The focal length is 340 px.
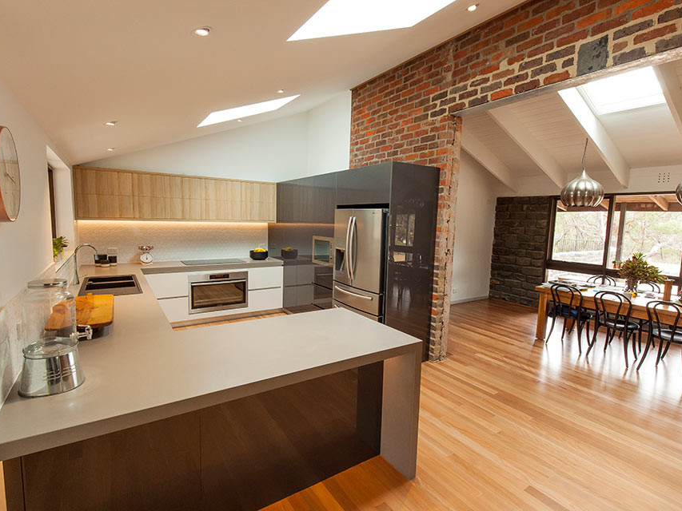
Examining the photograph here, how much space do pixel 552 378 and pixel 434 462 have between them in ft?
6.80

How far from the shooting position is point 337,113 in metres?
5.31

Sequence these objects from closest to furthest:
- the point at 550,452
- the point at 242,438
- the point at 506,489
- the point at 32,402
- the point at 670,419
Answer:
the point at 32,402
the point at 242,438
the point at 506,489
the point at 550,452
the point at 670,419

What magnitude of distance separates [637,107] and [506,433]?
4.15 metres

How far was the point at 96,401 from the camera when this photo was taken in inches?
47.5

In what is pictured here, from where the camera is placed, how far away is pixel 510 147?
5766 millimetres

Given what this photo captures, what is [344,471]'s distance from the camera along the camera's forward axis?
211cm

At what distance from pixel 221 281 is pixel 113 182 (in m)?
1.91

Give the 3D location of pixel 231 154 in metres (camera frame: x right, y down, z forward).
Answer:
(-1.79, -1.65, 5.45)

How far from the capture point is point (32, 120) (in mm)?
1933

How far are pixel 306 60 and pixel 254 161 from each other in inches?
133

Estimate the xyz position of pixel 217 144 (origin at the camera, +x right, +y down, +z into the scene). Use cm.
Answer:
(-198, -177, 530)

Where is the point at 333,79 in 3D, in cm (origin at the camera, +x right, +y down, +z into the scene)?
(-10, -199, 382)

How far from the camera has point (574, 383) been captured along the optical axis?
11.5 feet

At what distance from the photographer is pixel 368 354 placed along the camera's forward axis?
5.81 feet

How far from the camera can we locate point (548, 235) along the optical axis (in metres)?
6.44

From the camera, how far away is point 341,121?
205 inches

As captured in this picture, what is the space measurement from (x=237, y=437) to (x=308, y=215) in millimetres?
3484

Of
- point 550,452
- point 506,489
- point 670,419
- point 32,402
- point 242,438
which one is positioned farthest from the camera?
point 670,419

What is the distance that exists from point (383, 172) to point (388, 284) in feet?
3.83

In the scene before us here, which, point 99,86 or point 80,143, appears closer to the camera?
point 99,86

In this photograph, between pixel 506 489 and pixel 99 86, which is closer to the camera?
pixel 99 86

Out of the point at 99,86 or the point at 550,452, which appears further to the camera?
the point at 550,452
